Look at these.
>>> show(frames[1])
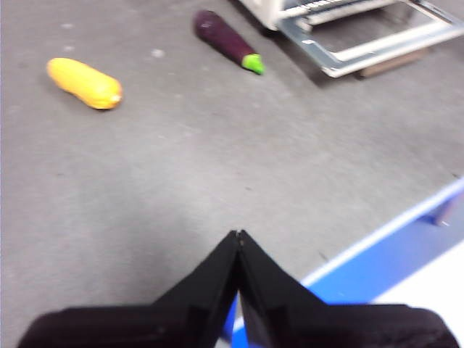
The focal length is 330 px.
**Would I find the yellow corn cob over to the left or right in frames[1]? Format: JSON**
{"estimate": "left"}

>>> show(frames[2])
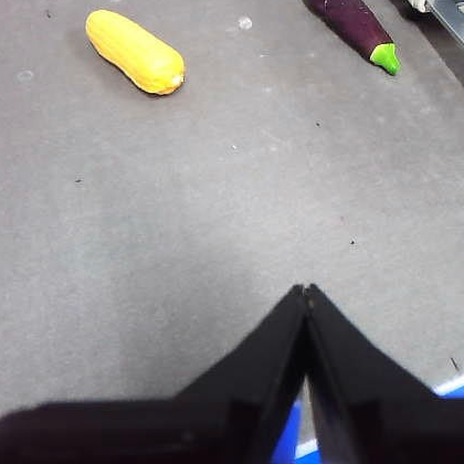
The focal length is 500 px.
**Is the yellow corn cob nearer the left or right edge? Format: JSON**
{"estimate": "left"}

